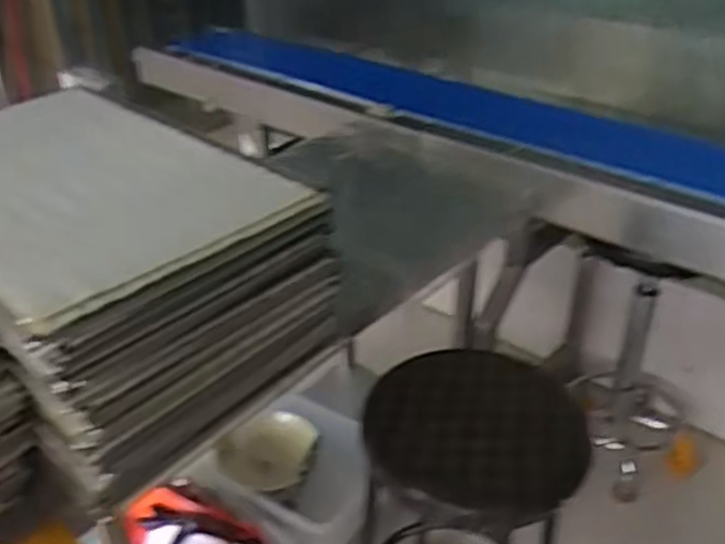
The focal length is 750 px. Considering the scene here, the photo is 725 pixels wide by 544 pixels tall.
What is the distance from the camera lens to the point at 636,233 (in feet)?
4.29

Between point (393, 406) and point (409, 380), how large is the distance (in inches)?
2.09

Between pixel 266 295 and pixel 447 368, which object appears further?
pixel 447 368

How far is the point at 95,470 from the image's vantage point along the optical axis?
2.456 feet

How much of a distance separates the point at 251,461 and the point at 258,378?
70.2 centimetres

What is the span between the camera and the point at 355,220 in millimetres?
1106

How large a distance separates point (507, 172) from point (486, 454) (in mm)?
510

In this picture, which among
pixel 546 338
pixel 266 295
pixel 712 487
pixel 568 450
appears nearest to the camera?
pixel 266 295

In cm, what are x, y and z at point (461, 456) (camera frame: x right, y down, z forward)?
(13.1, 24.7, 101.4)

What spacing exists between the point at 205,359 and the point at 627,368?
121.3cm

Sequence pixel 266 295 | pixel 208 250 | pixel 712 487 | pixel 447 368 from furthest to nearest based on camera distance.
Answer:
pixel 712 487
pixel 447 368
pixel 266 295
pixel 208 250

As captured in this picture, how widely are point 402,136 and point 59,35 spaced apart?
120.0 centimetres

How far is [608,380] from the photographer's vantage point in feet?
5.92

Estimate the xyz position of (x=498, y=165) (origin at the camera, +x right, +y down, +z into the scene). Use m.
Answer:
(0.228, -0.180, 1.289)

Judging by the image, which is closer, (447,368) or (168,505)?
(447,368)

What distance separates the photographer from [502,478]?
38.44 inches

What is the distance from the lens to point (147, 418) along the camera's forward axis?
77.6 cm

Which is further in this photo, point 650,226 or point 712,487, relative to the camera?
point 712,487

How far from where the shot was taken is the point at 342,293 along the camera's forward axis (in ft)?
3.20

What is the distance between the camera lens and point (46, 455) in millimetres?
747

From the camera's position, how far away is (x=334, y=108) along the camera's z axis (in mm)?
1408

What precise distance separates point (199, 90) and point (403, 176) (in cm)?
45.3

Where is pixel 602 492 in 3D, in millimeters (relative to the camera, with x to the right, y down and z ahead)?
(524, 483, 1691)
